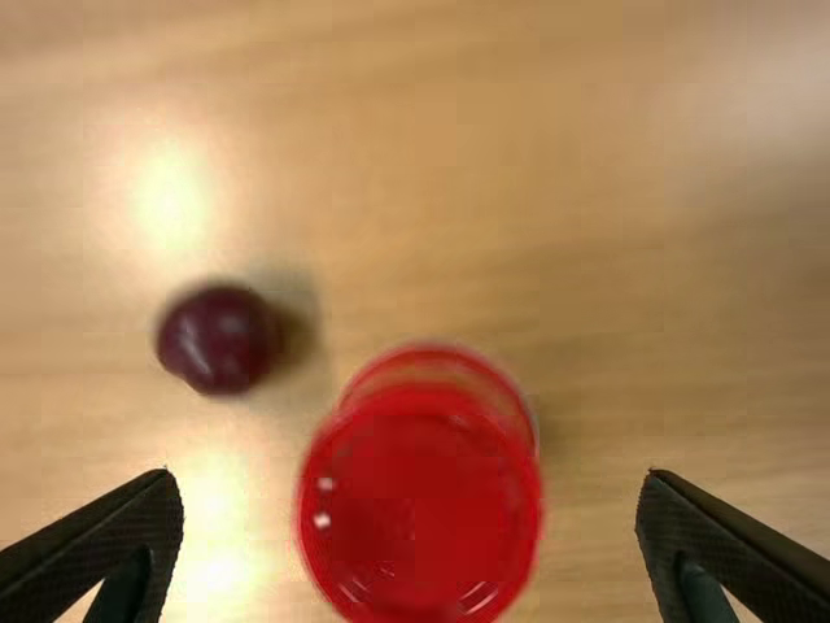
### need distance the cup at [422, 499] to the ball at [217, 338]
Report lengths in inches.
Approximately 4.9 in

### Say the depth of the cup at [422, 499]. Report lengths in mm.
Approximately 118 mm

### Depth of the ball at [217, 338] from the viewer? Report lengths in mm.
Approximately 206 mm

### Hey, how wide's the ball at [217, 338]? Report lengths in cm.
Approximately 5.1 cm

